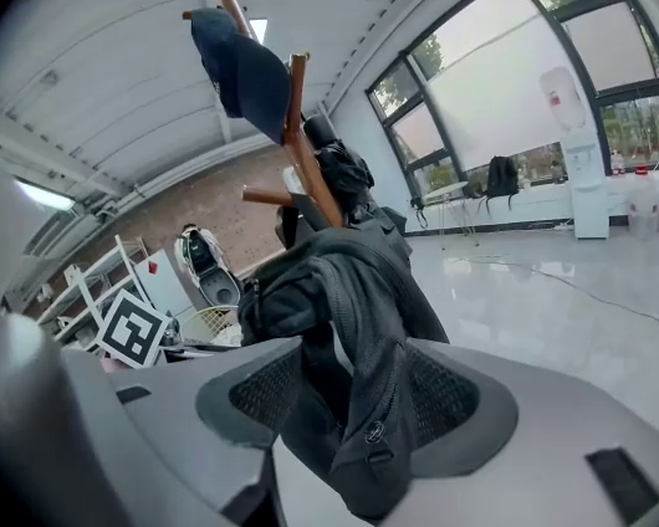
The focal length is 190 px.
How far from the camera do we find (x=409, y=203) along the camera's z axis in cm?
262.6

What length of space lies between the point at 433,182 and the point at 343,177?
274.0 cm

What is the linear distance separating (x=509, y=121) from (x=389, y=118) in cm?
167.1

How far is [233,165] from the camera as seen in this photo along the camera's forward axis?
2702 millimetres

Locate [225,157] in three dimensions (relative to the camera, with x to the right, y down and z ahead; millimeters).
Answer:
(-1646, -1603, 2502)

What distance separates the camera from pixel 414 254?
7.213ft

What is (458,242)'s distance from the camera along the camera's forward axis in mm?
1847

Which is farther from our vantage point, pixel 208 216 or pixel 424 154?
pixel 208 216

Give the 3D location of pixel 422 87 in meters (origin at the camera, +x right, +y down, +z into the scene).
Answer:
(1.087, -2.180, 1.581)

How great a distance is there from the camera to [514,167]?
1226 millimetres

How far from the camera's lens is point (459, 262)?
1507mm

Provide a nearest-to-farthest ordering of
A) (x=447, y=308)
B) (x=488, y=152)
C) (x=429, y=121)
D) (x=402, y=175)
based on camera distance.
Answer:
(x=447, y=308) → (x=488, y=152) → (x=429, y=121) → (x=402, y=175)

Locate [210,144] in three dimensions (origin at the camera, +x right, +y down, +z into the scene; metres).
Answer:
(-1.933, -1.825, 2.435)

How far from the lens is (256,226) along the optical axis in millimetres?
2923

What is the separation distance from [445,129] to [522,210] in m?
1.33

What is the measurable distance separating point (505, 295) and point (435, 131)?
2.16m

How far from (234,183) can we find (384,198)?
2.52m

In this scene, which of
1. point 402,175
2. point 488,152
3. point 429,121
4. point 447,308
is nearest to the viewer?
point 447,308

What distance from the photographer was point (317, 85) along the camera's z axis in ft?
7.13

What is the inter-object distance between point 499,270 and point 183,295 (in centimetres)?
340.2

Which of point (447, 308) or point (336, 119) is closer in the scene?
point (447, 308)

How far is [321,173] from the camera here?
0.23m

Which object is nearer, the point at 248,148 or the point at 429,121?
the point at 429,121
